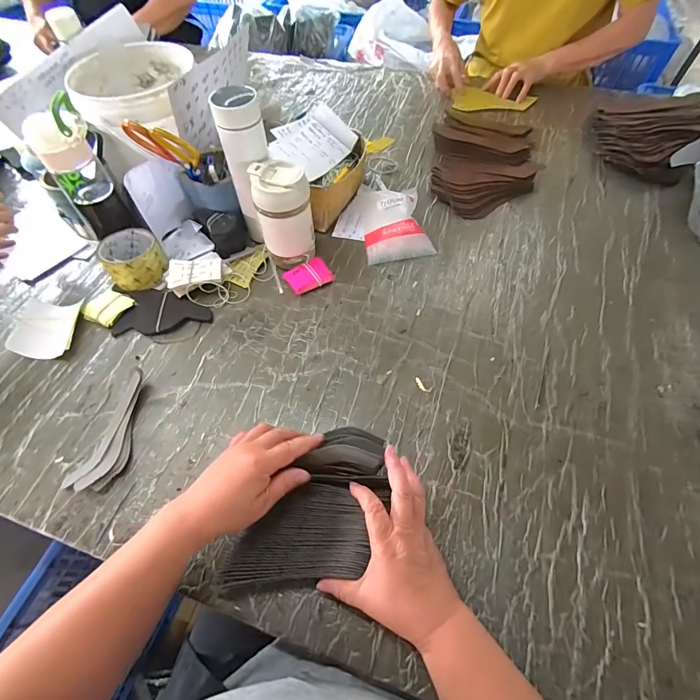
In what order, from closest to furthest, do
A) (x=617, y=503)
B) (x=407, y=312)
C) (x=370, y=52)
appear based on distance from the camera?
1. (x=617, y=503)
2. (x=407, y=312)
3. (x=370, y=52)

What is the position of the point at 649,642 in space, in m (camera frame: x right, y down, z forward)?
(0.279, 0.272, 0.348)

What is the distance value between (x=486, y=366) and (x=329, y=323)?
236 millimetres

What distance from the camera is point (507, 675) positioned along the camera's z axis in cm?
30.9

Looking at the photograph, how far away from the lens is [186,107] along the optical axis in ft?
1.949

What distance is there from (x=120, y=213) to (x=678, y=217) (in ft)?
3.185

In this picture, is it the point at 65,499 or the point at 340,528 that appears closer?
the point at 340,528

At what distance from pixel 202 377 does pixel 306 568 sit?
28.9cm

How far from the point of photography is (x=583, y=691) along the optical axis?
0.331 m

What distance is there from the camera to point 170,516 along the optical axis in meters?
0.349

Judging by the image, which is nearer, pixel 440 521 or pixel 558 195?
pixel 440 521

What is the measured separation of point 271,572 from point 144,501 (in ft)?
0.593

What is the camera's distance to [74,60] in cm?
63.3

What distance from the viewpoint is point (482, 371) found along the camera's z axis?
0.519 meters

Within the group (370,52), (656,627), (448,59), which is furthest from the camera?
(370,52)

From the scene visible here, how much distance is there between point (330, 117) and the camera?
2.274ft

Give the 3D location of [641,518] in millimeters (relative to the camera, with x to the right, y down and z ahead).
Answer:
(318, 184, 408)

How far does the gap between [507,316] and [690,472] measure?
0.930ft

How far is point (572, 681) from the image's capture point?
0.335 metres

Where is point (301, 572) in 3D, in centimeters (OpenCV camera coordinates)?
(-4.7, 21.7, 36.4)

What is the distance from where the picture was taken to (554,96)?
0.903 metres

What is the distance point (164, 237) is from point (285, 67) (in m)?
0.703

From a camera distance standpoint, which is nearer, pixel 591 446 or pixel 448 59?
pixel 591 446
